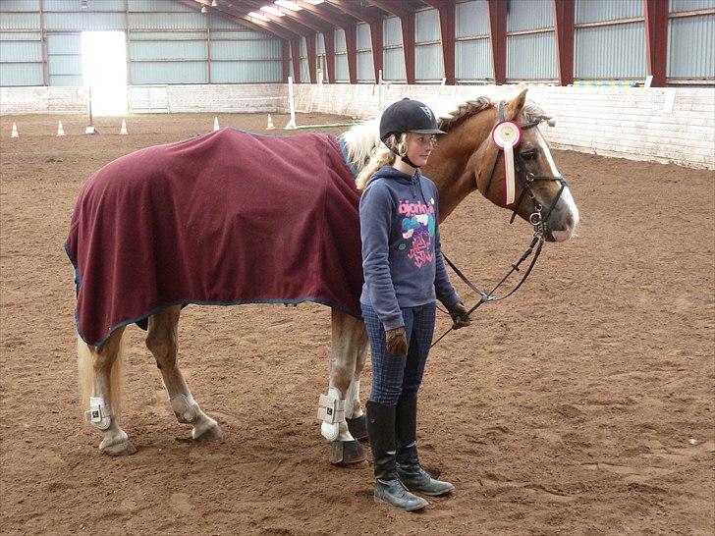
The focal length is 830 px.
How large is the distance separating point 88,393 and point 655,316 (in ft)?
14.1

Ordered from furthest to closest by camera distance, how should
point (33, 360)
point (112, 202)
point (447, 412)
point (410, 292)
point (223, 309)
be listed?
point (223, 309), point (33, 360), point (447, 412), point (112, 202), point (410, 292)

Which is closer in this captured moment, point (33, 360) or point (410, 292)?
point (410, 292)

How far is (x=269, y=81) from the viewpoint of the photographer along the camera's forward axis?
42.8 m

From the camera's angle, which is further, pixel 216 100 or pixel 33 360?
pixel 216 100

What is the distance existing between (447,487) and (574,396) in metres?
1.56

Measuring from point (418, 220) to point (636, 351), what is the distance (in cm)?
292

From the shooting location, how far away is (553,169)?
3.85 metres

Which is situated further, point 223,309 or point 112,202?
point 223,309

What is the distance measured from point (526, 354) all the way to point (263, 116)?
102 ft

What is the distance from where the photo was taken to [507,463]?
4.03 meters

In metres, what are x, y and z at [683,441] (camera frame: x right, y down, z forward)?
(1.68, 0.90, 4.27)

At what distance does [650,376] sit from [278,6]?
115ft

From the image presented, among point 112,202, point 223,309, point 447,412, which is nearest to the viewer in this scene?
point 112,202

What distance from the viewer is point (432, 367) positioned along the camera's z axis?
5496mm

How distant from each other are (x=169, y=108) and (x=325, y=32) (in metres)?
8.20

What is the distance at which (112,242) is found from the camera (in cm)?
399

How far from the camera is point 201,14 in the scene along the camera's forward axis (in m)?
40.8

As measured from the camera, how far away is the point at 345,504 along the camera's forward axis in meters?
3.61

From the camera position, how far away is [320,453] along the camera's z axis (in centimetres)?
421

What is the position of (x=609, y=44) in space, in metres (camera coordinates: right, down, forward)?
(5.40, -4.79, 17.70)

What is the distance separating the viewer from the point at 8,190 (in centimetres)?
1258

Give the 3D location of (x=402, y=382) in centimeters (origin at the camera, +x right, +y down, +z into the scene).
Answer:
(19, 48, 350)
